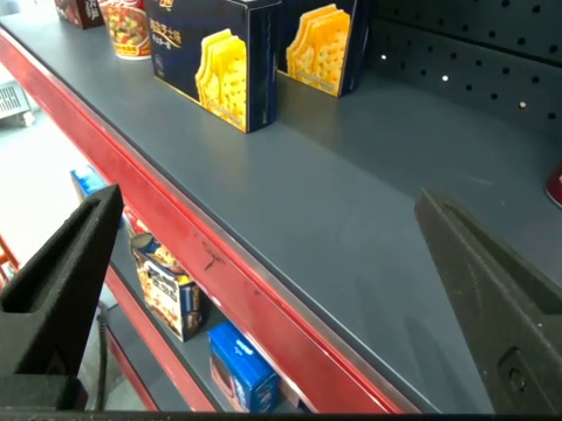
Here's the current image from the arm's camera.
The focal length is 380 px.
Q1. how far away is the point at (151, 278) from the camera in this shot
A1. 0.582 meters.

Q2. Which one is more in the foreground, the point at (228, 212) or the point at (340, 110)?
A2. The point at (228, 212).

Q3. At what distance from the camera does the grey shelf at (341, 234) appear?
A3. 0.291 meters.

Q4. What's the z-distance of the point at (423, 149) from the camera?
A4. 0.379 meters.

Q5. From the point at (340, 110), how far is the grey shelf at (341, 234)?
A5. 0.185 meters.

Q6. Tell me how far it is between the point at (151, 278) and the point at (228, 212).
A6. 0.340 meters.

